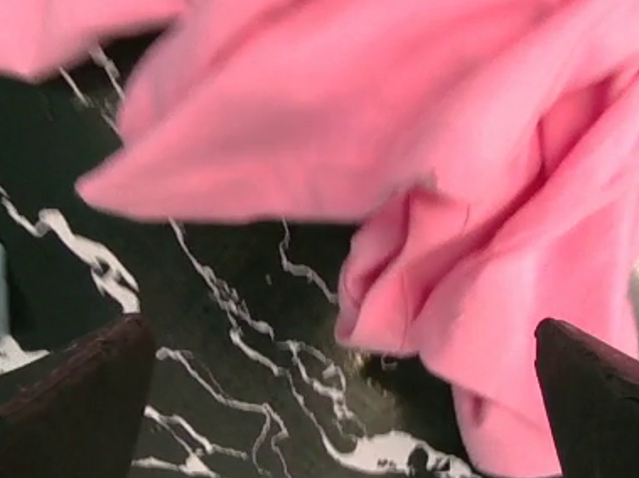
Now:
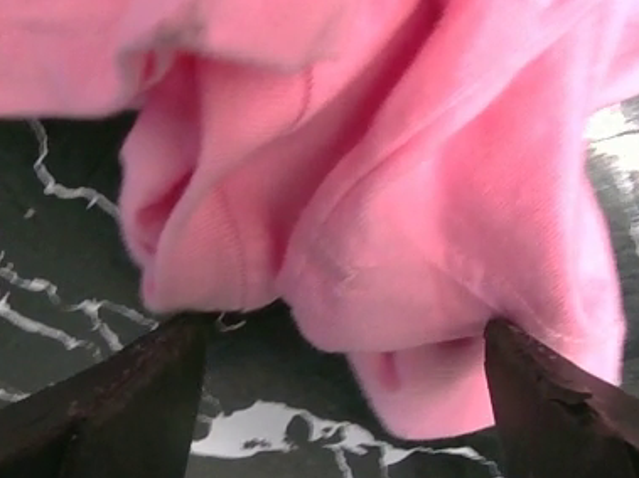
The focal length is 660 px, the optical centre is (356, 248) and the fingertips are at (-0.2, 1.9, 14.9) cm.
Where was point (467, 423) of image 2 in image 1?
[540, 470]
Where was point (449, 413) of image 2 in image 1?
[526, 459]
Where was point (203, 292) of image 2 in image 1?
[378, 336]
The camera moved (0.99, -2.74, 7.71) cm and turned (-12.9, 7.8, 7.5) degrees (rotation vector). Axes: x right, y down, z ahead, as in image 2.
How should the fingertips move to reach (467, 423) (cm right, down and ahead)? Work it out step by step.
Same point in image 1: (540, 470)
Lens distortion: small
Corrected for the turn = (540, 470) rotated by (12.9, -7.8, -7.5) degrees = (456, 292)
Disparity in y = 292 - 423 = -131 px
Pixels from centre = 292 - 248 = 44 px
Depth = (focal length * move down - pixels from centre * move ahead) / disparity = (660 * (-2.74) - 44 * 7.71) / (-131) = (-1808.4 - 339.24) / (-131) = -2147.64 / (-131) = 16.4 cm
Right of the camera = (x - centre x) * depth / focal length = (467 - 356) * 16.4 / 660 = 2.8 cm
Down from the camera = (y - centre y) * depth / focal length = (423 - 248) * 16.4 / 660 = 4.3 cm
Offset = (right, down, depth) - fingertips = (2.8, 4.3, 16.4) - (-0.2, 1.9, 14.9) = (3.0, 2.4, 1.5) cm
Between the fingers? no
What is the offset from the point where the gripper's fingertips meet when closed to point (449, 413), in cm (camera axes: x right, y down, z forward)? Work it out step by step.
Same point in image 1: (526, 459)
Lens distortion: small
Corrected for the turn = (526, 459) rotated by (12.9, -7.8, -7.5) degrees = (443, 284)
Disparity in y = 284 - 413 = -129 px
Pixels from centre = 284 - 248 = 36 px
Depth = (focal length * move down - pixels from centre * move ahead) / disparity = (660 * (-2.74) - 36 * 7.71) / (-129) = (-1808.4 - 277.56) / (-129) = -2085.96 / (-129) = 16.2 cm
Right of the camera = (x - centre x) * depth / focal length = (449 - 356) * 16.2 / 660 = 2.3 cm
Down from the camera = (y - centre y) * depth / focal length = (413 - 248) * 16.2 / 660 = 4.0 cm
Offset = (right, down, depth) - fingertips = (2.3, 4.0, 16.2) - (-0.2, 1.9, 14.9) = (2.5, 2.1, 1.3) cm
Between the fingers? no
